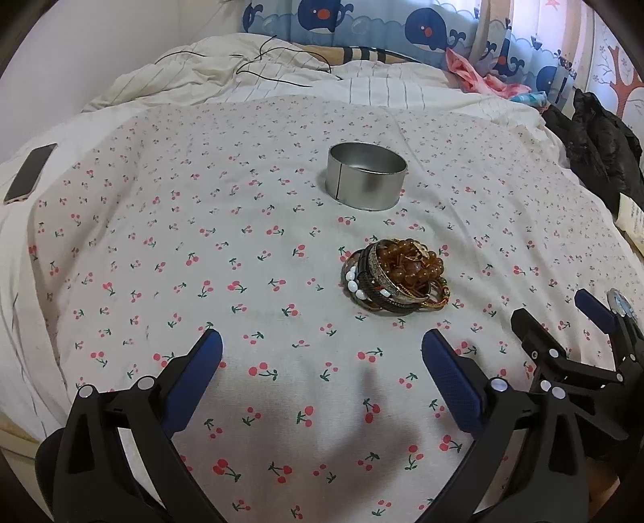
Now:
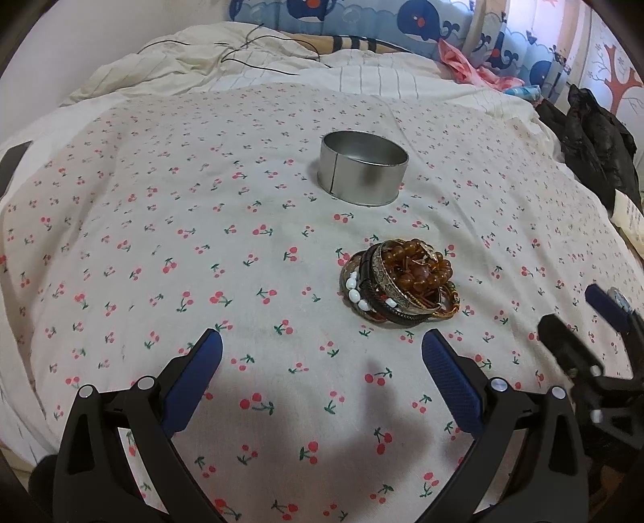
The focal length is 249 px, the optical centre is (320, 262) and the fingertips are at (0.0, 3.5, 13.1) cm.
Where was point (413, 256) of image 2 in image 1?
[407, 254]
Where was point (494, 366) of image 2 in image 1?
[479, 353]
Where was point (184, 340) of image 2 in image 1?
[203, 321]
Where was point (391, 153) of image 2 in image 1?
[392, 162]
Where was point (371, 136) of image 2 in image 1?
[375, 147]
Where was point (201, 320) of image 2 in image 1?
[220, 304]
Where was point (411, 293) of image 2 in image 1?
[403, 285]
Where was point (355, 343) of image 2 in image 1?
[351, 326]
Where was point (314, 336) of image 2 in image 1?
[316, 318]
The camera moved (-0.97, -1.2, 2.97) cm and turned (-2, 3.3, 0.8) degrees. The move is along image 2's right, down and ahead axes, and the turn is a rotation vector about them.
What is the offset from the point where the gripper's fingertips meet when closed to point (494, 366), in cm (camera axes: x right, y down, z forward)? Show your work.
Same point in image 1: (479, 353)
Lens distortion: too large to triangulate
Depth by eye ≈ 14.2 cm
Right of the camera ≈ 13.2 cm
Down from the camera ≈ 7.9 cm
From the fingertips = (right, down, depth) − fingertips = (13.2, 7.9, 14.2) − (0.0, 3.5, 13.1) = (13.2, 4.4, 1.1) cm
Is that point where the fingertips would close? no
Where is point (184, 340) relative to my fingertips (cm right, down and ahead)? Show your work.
Same point in image 1: (203, 321)
Lens distortion: too large to triangulate
Depth by eye ≈ 14.6 cm
Right of the camera ≈ -9.3 cm
Down from the camera ≈ 5.3 cm
From the fingertips = (right, down, depth) − fingertips = (-9.3, 5.3, 14.6) − (0.0, 3.5, 13.1) = (-9.3, 1.8, 1.5) cm
Is that point where the fingertips would close? no
